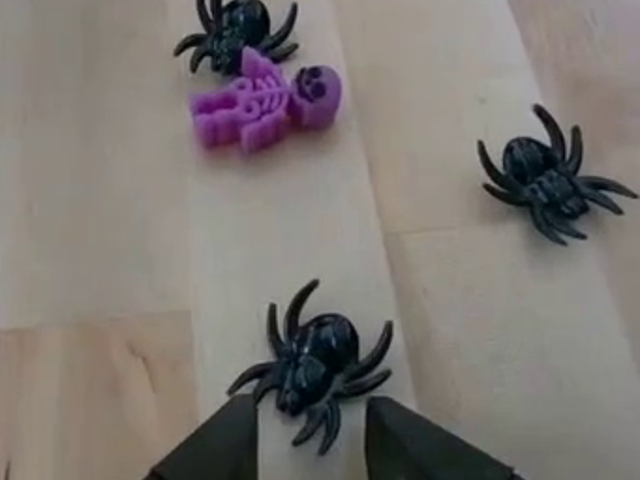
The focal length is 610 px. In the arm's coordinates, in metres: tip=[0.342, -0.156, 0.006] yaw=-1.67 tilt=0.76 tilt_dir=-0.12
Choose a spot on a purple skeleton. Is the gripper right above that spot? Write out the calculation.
Purple skeleton: at (269, 102)
Going straight down, the gripper lands at: (311, 432)
Offset right in the image: about -0.008 m
Offset up in the image: about 0.072 m
Image right, in the arm's axes = (cos(yaw), sin(yaw)) = (cos(-1.67), sin(-1.67)) = (-0.099, -0.995)
Image up, in the arm's axes = (-sin(yaw), cos(yaw)) = (0.995, -0.099)
Move = offset right * image right + offset up * image up = -0.008 * (-0.099, -0.995) + 0.072 * (0.995, -0.099) = (0.072, 0.001) m
Target = tip + move = (0.342, -0.156) + (0.072, 0.001) = (0.414, -0.155) m
Distance to move = sqrt(0.072^2 + 0.001^2) = 0.072 m
Lined up (within 0.02 m)? 0.072 >= 0.02, so no
